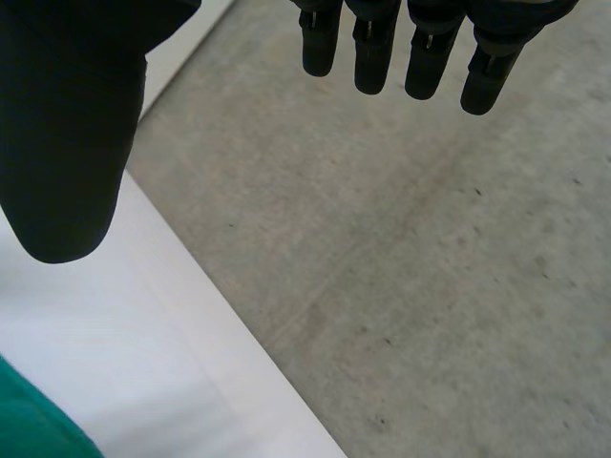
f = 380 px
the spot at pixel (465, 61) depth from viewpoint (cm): 60
